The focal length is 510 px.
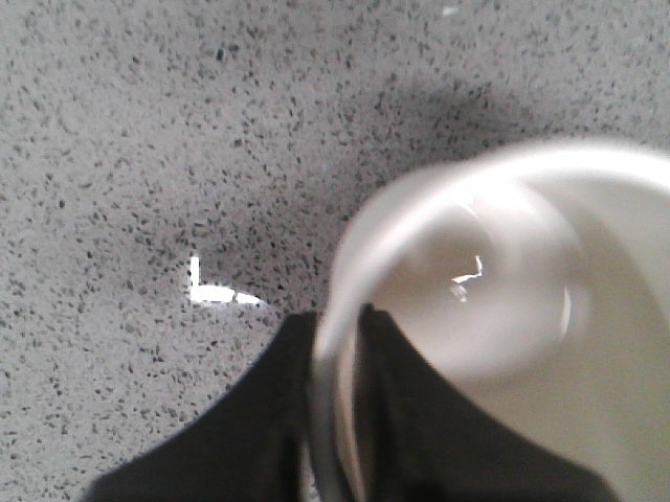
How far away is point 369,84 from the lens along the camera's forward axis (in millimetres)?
172

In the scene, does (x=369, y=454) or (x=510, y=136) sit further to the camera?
(x=510, y=136)

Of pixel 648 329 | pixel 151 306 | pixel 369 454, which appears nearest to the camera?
pixel 369 454

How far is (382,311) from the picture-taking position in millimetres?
120

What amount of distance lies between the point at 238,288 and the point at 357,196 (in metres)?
0.052

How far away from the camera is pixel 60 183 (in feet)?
0.572

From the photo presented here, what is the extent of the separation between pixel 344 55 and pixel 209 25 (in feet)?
0.148

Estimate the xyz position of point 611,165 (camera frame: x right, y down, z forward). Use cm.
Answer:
(8.9, -2.0, 16.7)

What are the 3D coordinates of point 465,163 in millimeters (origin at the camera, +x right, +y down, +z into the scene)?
(44, -22, 175)

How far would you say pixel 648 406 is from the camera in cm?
14.8

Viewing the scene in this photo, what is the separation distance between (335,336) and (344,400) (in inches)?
0.55

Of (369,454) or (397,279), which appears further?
(397,279)

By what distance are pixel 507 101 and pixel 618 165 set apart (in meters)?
0.041

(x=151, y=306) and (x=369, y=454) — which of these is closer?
(x=369, y=454)

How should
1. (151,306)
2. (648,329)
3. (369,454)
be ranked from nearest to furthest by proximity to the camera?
(369,454), (648,329), (151,306)

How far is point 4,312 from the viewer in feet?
0.588

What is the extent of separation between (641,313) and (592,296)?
1.6 cm

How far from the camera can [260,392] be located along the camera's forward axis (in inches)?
3.26

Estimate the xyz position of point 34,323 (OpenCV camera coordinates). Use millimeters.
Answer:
(-105, 33, 180)

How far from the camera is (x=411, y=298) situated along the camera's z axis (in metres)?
0.179

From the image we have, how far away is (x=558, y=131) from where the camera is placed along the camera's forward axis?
0.571 feet

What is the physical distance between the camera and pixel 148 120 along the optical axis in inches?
6.79

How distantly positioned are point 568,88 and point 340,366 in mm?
125
